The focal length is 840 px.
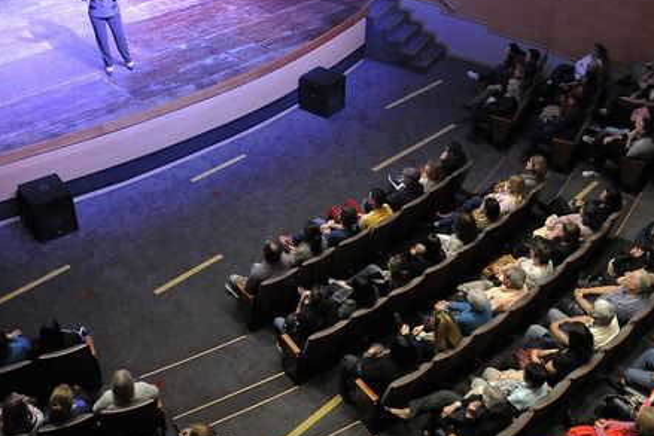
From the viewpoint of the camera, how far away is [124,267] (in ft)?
24.4

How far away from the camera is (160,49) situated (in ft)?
30.4

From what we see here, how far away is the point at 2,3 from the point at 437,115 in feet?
17.0

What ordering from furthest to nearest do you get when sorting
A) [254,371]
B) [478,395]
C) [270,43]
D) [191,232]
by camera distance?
[270,43]
[191,232]
[254,371]
[478,395]

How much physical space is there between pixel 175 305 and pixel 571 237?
10.7 feet

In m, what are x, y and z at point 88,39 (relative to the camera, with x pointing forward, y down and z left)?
(9.36, -1.96, 2.59)

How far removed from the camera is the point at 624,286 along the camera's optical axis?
6.09 metres

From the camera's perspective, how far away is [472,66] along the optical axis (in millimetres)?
10767

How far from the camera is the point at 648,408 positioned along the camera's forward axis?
191 inches

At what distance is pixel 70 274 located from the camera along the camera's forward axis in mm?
7323

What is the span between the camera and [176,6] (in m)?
10.2

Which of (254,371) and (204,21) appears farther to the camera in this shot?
(204,21)

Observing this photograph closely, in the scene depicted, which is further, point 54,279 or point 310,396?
point 54,279

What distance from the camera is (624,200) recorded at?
26.7ft

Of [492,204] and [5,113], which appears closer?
[492,204]

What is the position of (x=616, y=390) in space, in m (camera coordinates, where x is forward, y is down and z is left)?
(5.70, 1.20, -2.00)

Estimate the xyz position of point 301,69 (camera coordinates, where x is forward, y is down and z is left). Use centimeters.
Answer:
(961, -171, 28)

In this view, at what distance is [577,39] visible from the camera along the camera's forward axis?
9.97 metres

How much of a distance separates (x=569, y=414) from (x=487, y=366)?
0.74 meters

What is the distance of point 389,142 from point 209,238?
8.10 feet

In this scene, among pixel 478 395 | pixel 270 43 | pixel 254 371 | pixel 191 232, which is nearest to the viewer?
pixel 478 395

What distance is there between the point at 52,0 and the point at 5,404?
6221 millimetres

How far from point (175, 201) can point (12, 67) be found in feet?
7.46
